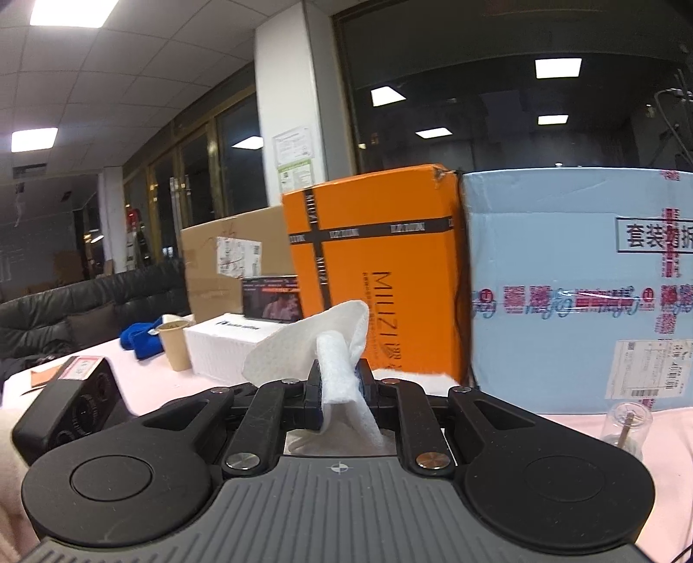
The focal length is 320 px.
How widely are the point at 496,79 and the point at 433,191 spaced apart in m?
2.93

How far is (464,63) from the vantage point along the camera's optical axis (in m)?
2.21

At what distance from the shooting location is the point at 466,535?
0.04 m

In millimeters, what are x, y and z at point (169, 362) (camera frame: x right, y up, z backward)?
(-374, -162, -643)

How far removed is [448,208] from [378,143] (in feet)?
7.86

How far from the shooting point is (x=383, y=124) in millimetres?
2449

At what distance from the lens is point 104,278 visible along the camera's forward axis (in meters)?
1.77

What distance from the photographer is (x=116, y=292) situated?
6.027ft

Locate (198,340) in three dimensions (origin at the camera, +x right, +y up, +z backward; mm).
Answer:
(-247, -90, -537)

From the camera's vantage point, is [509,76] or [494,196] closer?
[494,196]

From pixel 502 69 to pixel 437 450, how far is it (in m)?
3.27

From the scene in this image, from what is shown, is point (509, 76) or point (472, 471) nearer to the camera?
point (472, 471)

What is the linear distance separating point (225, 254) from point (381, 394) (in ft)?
1.90

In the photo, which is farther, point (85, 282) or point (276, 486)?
point (85, 282)

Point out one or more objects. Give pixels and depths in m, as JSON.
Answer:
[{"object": "light blue carton", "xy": [576, 294], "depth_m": 0.272}]

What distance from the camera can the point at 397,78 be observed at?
224.3 centimetres

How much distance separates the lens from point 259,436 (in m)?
0.06

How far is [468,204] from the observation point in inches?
12.35
